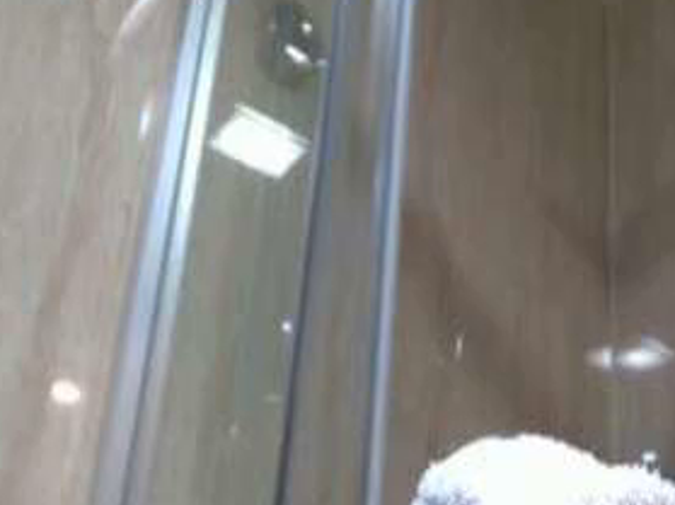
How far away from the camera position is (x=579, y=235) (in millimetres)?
1452

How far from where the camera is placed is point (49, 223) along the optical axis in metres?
0.94

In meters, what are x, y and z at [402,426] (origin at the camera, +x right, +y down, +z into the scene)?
(0.100, 0.190, 1.137)

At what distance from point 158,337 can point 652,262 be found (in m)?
0.92

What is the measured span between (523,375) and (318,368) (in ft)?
2.52

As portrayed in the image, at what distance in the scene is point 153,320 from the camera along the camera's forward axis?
0.93 meters

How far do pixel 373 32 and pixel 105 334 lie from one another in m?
0.45

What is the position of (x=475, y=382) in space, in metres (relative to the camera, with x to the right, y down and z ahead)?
(0.223, 0.156, 1.227)

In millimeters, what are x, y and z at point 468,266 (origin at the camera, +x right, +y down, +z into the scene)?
(219, 18, 1275)

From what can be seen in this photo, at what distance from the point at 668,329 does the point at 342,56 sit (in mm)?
900

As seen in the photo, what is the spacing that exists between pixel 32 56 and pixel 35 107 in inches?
1.89

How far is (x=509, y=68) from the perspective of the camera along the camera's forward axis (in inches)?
56.82

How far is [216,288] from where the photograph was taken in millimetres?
864

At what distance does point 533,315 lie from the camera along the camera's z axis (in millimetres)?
1331

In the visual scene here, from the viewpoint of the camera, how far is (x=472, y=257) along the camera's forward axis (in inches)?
50.72

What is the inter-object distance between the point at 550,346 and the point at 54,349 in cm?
80.2

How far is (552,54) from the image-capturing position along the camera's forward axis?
1524mm

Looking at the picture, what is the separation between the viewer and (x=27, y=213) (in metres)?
0.93
